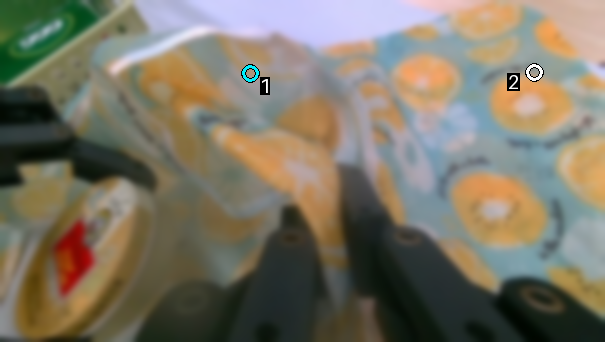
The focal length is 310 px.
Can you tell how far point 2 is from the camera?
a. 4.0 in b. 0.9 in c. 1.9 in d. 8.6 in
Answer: d
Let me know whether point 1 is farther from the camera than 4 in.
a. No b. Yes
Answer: b
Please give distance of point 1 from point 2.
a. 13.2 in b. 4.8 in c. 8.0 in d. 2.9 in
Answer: c
